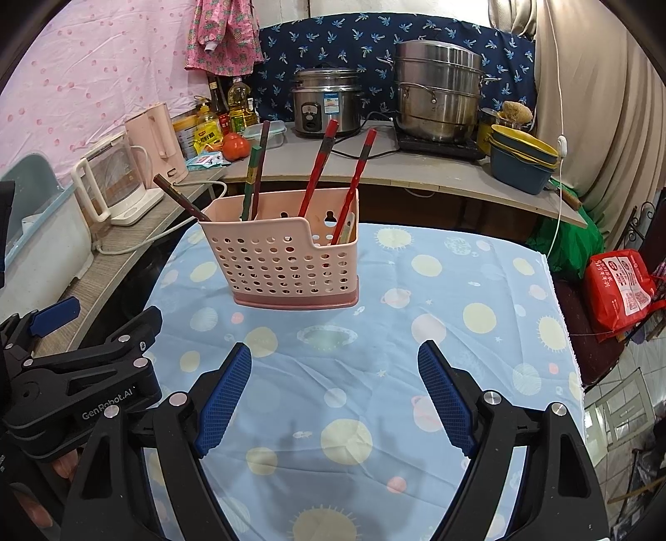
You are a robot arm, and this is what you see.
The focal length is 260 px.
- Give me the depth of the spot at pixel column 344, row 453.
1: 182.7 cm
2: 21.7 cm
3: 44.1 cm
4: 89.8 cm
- 2
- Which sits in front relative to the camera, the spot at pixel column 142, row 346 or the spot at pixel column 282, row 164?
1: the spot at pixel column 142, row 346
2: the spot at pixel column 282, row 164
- 1
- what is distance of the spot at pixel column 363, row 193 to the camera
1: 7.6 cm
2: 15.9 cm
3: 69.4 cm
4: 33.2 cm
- 3
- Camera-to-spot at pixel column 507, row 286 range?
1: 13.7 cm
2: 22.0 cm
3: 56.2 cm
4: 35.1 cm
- 4
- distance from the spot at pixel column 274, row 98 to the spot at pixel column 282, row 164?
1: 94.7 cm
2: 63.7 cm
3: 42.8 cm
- 2
